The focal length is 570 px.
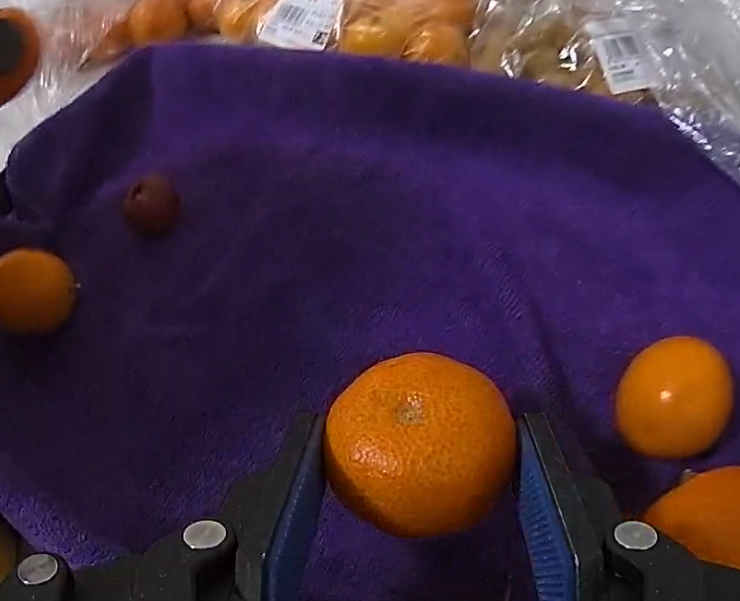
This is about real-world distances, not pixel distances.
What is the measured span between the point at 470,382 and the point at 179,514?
0.290 ft

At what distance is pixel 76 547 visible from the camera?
4.10 inches

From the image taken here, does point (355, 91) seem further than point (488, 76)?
Yes

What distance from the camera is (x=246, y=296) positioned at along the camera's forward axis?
188 mm

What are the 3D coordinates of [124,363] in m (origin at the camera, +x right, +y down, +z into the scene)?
(-0.082, 0.021, 0.175)

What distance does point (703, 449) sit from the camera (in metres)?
0.122

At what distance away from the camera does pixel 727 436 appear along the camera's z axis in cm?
13.2

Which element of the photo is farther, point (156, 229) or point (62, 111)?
point (62, 111)

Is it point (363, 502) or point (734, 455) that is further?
point (734, 455)

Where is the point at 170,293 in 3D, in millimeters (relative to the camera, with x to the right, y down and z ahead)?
(-71, -2, 193)

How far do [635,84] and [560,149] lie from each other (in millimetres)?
56

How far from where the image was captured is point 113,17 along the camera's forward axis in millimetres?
309

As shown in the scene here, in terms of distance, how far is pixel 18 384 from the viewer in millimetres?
173

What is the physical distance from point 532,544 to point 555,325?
0.283 feet

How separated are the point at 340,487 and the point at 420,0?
0.251 m

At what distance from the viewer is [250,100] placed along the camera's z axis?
24.7 centimetres

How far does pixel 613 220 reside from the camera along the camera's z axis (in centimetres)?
19.4

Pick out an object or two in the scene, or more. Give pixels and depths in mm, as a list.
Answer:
- dark red fruit [151,205]: 202 mm
- larger orange [733,518]: 89 mm
- purple towel [410,209]: 208 mm
- small orange fruit [29,292]: 170 mm
